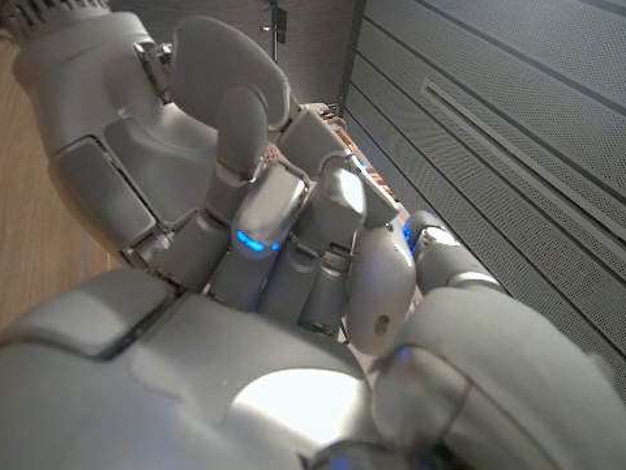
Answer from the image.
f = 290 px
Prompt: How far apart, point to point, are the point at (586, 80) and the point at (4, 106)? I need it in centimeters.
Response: 153 centimetres

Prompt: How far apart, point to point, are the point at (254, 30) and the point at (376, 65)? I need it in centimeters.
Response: 84 centimetres

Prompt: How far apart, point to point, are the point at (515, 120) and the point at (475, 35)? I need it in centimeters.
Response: 42 centimetres

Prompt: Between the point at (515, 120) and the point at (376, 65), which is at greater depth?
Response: the point at (376, 65)

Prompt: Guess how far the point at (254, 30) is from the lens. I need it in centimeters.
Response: 181 centimetres

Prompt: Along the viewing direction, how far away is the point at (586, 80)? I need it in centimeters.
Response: 108 centimetres

